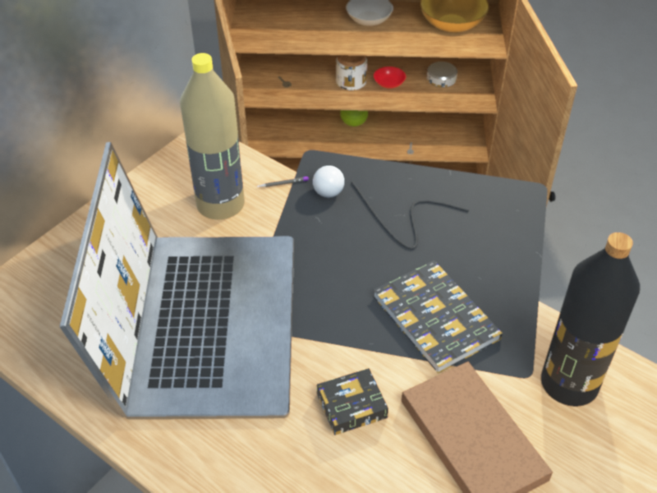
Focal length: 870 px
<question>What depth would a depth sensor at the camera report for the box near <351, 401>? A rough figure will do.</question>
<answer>126 cm</answer>
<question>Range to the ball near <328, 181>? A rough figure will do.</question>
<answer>154 cm</answer>
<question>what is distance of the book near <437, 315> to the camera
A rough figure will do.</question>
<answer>137 cm</answer>
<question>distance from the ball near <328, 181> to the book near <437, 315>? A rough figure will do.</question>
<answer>33 cm</answer>
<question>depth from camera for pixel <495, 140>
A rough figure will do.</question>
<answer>246 cm</answer>
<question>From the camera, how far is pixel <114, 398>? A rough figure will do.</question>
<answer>123 cm</answer>
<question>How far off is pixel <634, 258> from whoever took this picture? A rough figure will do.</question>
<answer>253 cm</answer>
